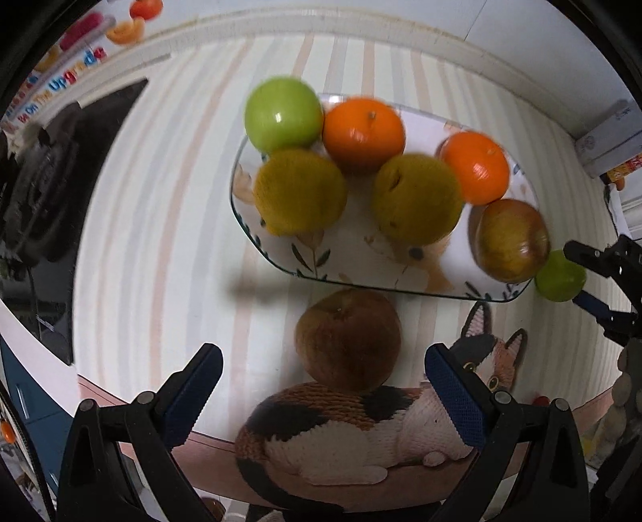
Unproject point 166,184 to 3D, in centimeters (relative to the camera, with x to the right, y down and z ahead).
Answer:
(-14.9, -8.4, 18.9)

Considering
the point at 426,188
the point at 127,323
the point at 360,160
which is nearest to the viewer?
the point at 426,188

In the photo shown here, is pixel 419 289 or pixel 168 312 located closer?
pixel 419 289

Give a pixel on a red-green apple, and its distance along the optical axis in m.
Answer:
[512,240], 0.128 m

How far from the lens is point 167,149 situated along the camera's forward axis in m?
0.19

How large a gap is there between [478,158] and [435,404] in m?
0.20

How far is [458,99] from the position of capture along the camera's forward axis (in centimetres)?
21.0

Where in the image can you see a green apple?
[282,114]

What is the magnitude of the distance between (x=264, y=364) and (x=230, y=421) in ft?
0.21

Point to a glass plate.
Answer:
(352, 261)

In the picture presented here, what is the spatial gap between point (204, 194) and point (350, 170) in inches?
4.95

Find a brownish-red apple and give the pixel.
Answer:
[348,339]

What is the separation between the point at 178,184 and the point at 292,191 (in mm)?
137

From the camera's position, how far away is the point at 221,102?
200 millimetres

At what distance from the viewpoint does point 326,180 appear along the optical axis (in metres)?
0.13

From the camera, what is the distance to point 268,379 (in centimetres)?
17.5

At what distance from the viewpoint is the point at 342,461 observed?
0.17 metres

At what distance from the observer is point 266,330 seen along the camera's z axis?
0.18m

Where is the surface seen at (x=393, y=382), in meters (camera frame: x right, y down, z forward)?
(0.057, 0.087, 0.178)

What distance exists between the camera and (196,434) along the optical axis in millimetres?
167

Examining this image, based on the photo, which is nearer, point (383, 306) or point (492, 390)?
point (383, 306)
